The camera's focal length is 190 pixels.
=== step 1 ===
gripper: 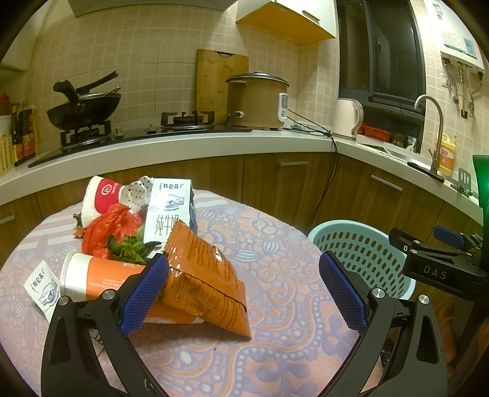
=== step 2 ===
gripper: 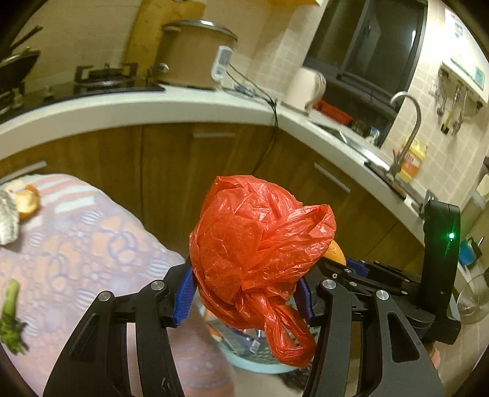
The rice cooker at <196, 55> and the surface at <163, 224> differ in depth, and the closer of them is the rice cooker at <196, 55>.
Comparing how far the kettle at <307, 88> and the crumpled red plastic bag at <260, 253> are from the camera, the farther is the kettle.
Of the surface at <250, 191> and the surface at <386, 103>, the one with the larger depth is the surface at <386, 103>.
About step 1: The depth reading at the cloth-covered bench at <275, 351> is 12.9 cm.
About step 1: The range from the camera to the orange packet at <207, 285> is 13.4 cm.
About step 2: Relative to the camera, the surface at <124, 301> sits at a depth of 6.5 cm.
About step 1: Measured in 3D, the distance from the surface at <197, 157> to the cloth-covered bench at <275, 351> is 41.5 cm.
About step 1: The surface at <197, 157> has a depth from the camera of 43.5 cm.
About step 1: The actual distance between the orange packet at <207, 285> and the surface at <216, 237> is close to 13.5 cm.
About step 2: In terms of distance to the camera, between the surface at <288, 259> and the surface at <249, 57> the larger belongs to the surface at <249, 57>.
